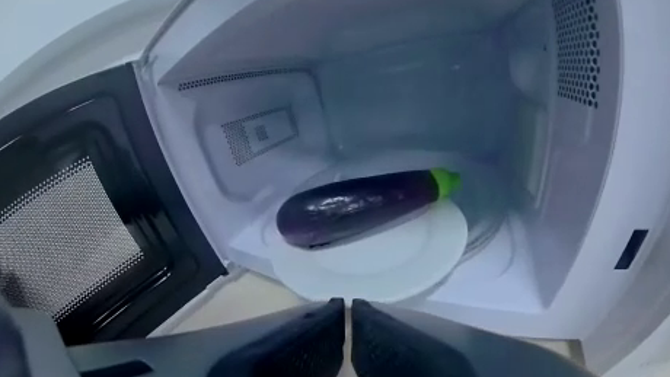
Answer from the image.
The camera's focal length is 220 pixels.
viewer distance to the eggplant (inches) ... 6.6
the eggplant measured width (inches) ... 1.6
